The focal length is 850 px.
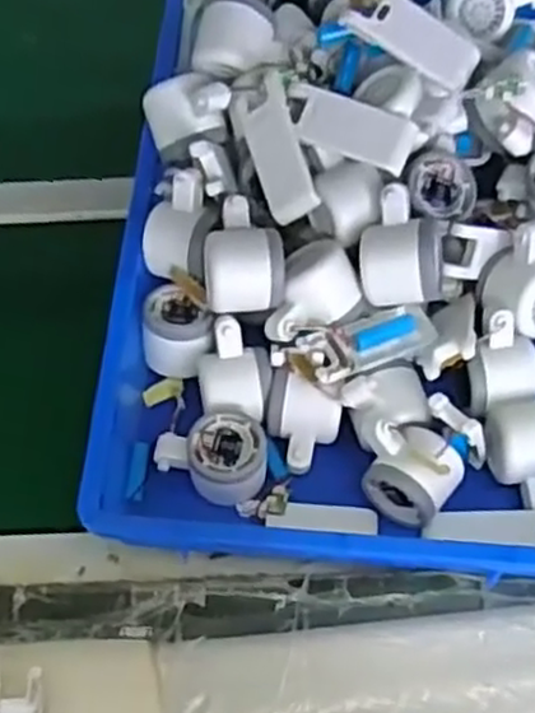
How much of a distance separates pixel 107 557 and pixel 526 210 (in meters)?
0.42

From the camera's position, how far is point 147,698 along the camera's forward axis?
22.20 inches

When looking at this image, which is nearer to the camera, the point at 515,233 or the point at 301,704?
the point at 301,704

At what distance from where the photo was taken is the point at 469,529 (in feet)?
2.02

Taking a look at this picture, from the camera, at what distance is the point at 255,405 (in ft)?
2.13

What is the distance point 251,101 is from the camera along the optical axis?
701 millimetres

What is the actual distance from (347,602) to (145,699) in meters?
0.16

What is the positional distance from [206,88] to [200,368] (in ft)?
0.69

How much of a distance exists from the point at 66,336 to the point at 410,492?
384 millimetres

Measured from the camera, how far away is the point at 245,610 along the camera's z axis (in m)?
0.61

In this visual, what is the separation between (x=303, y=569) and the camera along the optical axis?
62.1cm

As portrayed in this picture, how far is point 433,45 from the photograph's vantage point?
695mm

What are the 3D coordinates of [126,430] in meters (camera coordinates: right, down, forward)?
(-0.108, 0.058, 0.652)

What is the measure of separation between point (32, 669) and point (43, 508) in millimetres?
238

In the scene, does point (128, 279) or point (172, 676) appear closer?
point (172, 676)

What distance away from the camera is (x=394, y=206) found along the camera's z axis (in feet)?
2.14

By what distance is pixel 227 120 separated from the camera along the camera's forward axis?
0.73 metres

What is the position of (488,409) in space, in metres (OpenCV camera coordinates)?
(0.164, 0.041, 0.647)

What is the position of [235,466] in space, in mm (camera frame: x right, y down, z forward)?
(-23, 80, 614)

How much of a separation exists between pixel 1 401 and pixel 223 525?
0.28 metres
